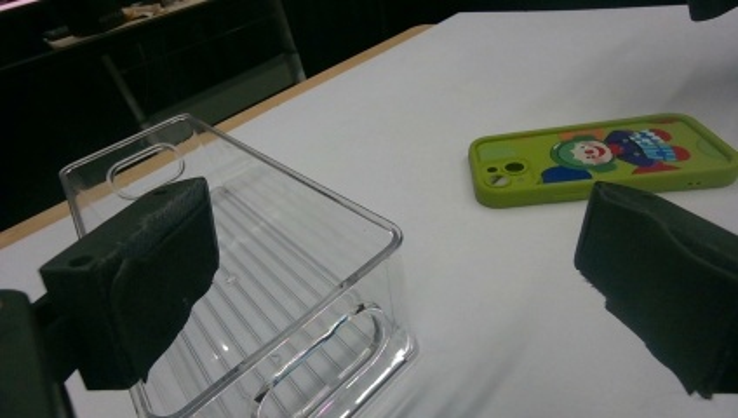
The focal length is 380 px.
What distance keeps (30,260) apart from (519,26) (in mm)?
634

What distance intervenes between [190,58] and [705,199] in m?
1.927

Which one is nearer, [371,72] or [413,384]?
[413,384]

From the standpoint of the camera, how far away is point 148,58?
160.9 centimetres

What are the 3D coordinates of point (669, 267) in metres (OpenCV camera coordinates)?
(0.054, 0.010, 0.068)

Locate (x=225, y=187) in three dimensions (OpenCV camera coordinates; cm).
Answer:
(-13.2, -2.1, 34.6)

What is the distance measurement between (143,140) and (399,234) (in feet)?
0.827

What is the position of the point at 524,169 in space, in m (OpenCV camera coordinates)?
(0.107, -0.028, 0.260)

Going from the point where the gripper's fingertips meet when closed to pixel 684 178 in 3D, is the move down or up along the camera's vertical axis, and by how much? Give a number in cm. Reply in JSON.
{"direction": "up", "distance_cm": 2.1}

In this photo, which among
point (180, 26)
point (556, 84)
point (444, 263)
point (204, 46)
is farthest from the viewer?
point (204, 46)

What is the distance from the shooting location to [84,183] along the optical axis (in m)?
0.276

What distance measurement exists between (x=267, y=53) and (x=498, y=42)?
64.44 inches

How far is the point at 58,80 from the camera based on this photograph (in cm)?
131.3

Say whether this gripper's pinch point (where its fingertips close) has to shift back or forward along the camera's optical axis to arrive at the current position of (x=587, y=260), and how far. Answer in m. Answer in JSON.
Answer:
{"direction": "back", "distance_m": 0.023}

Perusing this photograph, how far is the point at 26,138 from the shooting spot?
133.4cm

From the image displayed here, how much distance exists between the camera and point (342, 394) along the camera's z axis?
16.9 centimetres

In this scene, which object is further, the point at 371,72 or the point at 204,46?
the point at 204,46

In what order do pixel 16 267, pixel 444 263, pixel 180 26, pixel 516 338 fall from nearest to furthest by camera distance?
pixel 516 338, pixel 444 263, pixel 16 267, pixel 180 26

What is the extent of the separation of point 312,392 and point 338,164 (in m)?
0.208

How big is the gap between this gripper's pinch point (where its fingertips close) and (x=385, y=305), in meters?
0.053

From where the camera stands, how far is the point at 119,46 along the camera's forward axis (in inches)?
38.18

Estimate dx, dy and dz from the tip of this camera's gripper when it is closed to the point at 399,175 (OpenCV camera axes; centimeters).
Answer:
(1.5, -3.0, 19.6)

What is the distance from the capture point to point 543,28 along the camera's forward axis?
1.687ft

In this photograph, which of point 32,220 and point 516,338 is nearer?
point 516,338

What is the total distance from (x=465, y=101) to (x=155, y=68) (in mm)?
1696

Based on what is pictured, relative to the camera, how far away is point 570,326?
0.176 meters

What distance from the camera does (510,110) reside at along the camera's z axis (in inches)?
13.97
